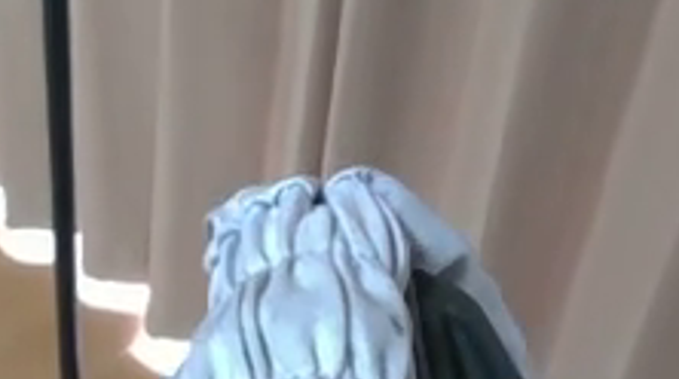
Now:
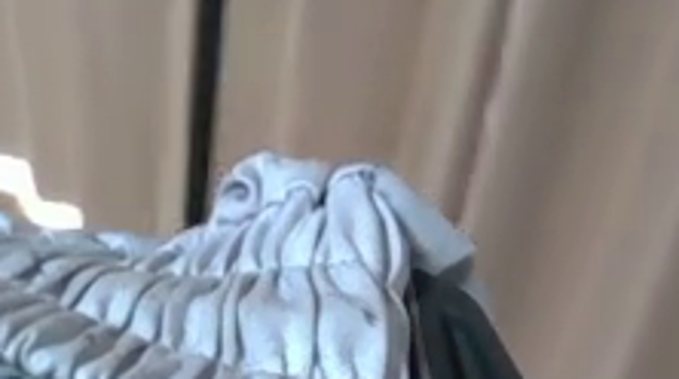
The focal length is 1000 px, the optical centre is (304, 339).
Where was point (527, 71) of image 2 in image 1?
[362, 20]
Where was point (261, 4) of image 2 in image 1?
out of view
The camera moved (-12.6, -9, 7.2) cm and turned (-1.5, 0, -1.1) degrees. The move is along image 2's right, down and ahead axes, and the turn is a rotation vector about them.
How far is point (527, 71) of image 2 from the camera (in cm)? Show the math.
Same point in image 1: (362, 20)
Lens distortion: small
With the camera's turn undone = (362, 20) rotated by (1.5, 0, 1.1) degrees = (369, -8)
Disparity in x = 369 - 527 = -158 px
Pixels from centre = 369 - 304 = 65 px
Depth = (focal length · move right - pixels from centre · move ahead) / disparity = (1000 · (-12.6) - 65 · 7.2) / (-158) = (-12600 - 468) / (-158) = -13068 / (-158) = 82.7 cm
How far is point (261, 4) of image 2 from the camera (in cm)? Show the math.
Same point in image 1: out of view, so can't triangulate
Estimated depth ≈ 96.2 cm
